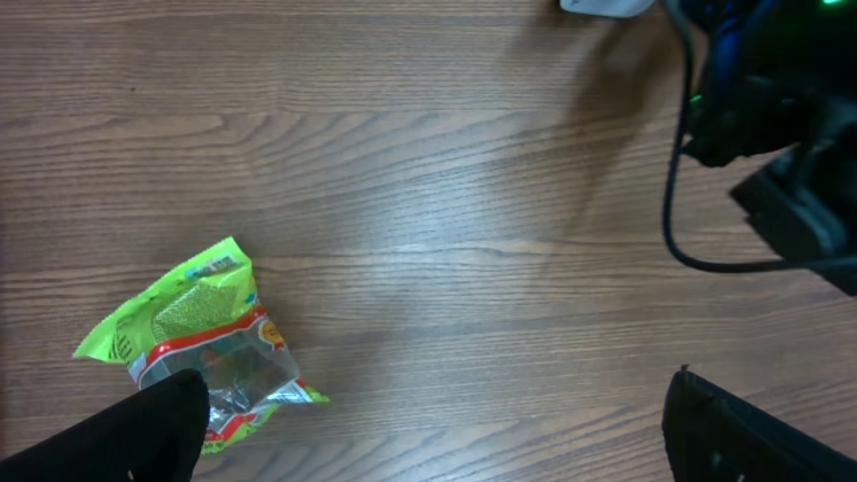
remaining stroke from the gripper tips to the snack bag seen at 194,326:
0.18 m
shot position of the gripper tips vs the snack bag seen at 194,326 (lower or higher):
lower
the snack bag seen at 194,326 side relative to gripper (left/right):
left
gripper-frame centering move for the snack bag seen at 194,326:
left: 0.17 m, down: 0.12 m
